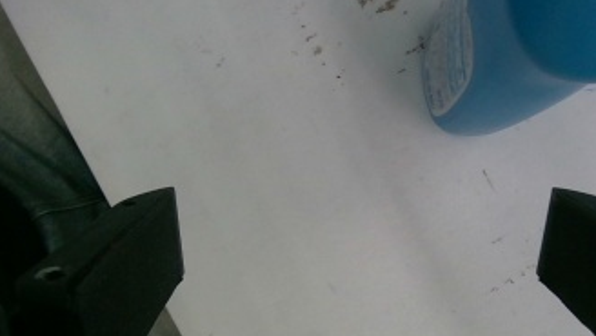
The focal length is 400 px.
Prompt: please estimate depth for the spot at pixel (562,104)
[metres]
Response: 0.24 metres

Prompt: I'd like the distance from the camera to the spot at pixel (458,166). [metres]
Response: 0.25 metres

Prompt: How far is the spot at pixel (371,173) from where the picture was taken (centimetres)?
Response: 26 centimetres

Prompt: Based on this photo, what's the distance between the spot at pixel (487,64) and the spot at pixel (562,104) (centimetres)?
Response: 14 centimetres

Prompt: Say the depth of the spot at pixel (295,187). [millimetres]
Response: 269 millimetres

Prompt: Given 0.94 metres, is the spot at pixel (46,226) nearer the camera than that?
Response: yes

